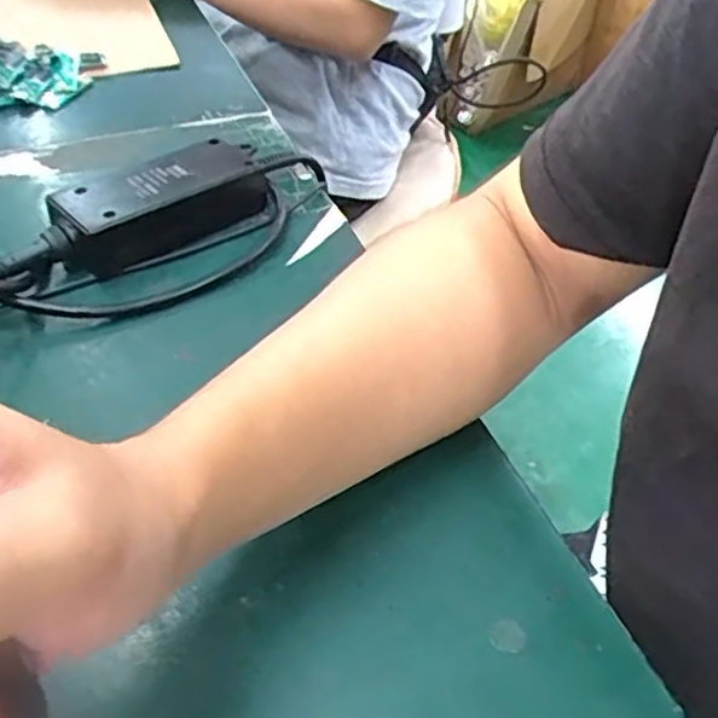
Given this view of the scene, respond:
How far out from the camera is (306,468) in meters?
0.257

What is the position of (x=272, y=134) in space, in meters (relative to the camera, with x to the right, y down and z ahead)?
(-0.062, -0.160, 0.545)

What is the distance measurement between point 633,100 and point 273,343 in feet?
0.530

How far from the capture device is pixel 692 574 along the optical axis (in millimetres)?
305

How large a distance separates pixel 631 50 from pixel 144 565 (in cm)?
25.7

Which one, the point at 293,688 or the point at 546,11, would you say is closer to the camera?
the point at 293,688

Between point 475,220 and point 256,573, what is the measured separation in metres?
0.182

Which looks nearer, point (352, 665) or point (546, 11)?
point (352, 665)

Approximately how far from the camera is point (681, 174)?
0.277 meters

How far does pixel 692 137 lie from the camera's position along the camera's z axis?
26.6 centimetres

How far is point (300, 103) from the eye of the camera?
833mm

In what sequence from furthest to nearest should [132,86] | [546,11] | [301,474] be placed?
[546,11], [132,86], [301,474]

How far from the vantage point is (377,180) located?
0.915m

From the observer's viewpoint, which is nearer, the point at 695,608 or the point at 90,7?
the point at 695,608

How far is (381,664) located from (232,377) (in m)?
0.115

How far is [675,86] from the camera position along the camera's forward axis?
0.268 metres

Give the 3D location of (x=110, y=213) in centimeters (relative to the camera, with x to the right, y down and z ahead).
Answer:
(-13.3, -7.8, 40.9)

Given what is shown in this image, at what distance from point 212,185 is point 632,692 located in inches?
12.80

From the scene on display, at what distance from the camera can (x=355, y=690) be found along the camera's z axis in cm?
26.5

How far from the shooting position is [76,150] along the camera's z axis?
523mm

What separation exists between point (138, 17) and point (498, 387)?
649 mm

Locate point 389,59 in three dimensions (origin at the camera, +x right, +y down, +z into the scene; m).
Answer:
(0.033, -0.322, 0.822)

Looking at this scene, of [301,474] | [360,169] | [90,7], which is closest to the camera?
[301,474]
